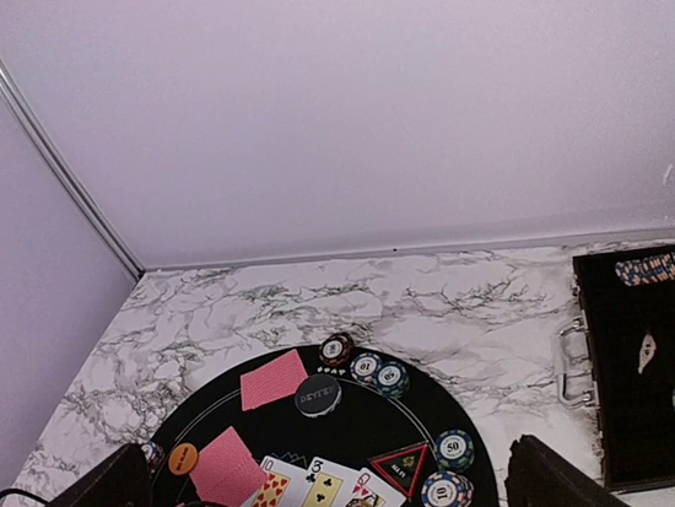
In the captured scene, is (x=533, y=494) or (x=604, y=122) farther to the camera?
(x=604, y=122)

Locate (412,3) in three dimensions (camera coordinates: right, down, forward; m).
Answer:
(0.088, -0.286, 0.421)

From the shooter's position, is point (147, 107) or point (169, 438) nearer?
point (169, 438)

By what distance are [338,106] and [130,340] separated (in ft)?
1.931

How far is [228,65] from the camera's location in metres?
0.541

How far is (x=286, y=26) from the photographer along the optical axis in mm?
482

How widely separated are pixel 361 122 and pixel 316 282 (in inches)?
10.64

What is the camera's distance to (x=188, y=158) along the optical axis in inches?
26.95

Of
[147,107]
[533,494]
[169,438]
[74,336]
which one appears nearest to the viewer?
[533,494]

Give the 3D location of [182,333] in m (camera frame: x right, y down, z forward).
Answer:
(-0.278, 0.143, 0.713)

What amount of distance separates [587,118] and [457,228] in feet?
0.842

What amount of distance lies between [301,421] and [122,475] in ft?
1.458

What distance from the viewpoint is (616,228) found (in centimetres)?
53.3

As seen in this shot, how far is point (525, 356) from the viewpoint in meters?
0.450

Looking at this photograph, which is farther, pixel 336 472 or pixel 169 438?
pixel 169 438

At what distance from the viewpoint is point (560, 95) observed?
0.440 m

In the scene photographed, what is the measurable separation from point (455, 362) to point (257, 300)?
360mm

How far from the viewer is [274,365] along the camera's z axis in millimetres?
579

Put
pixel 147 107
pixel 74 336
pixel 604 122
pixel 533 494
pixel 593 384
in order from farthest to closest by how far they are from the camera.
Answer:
pixel 74 336 > pixel 147 107 > pixel 604 122 > pixel 593 384 > pixel 533 494

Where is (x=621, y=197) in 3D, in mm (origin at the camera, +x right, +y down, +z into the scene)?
(399, -79, 498)

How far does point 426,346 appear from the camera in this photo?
1.695 feet

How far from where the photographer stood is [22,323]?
688 mm

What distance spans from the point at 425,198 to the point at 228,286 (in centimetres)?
39.5
